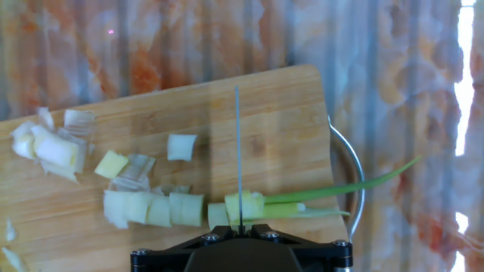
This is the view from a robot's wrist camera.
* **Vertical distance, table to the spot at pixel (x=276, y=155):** 0.7 in.
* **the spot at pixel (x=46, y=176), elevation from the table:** 0.7 in.
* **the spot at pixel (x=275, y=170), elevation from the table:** 0.7 in.
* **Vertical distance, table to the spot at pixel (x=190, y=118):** 0.7 in.
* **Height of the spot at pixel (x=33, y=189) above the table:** 0.7 in.
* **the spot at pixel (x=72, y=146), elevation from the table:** 1.2 in.
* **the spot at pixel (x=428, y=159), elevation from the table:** 0.0 in.
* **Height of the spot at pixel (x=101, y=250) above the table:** 0.7 in.
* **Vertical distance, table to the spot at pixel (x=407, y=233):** 0.0 in.
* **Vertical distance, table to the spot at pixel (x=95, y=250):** 0.7 in.
